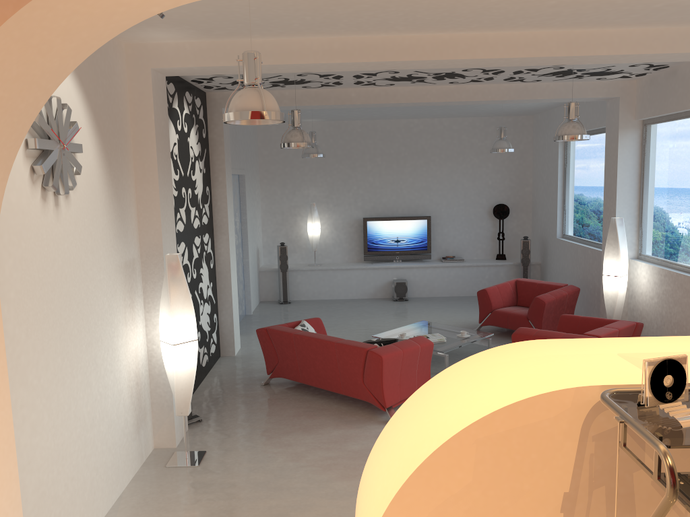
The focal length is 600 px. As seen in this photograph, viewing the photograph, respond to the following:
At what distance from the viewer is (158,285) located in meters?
5.16

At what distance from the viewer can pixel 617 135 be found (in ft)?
25.4

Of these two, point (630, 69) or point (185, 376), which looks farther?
point (630, 69)

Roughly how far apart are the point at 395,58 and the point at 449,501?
391cm

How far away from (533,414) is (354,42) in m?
3.88

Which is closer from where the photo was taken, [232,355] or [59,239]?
[59,239]

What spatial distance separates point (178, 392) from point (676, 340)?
389 cm

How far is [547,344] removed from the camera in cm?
217

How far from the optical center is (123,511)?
4340mm

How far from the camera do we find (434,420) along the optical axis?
1932 millimetres

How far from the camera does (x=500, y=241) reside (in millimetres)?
12002

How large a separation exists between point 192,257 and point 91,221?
2.64 metres

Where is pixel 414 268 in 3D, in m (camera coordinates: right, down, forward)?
(1.35, 0.19, 11.69)

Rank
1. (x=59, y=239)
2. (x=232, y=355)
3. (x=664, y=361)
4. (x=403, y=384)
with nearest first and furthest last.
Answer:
(x=664, y=361)
(x=59, y=239)
(x=403, y=384)
(x=232, y=355)

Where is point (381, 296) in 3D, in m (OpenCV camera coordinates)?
(0.72, 0.75, 11.77)

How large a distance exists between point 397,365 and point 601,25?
3437 millimetres

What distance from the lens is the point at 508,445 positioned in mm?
1763

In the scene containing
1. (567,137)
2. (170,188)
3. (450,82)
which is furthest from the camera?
(450,82)

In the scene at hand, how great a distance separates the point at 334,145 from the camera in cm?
1199

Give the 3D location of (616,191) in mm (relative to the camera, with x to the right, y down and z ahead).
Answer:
(3550, -875, 7803)

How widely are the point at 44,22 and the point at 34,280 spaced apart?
2067 mm

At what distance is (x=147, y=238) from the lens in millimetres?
5112
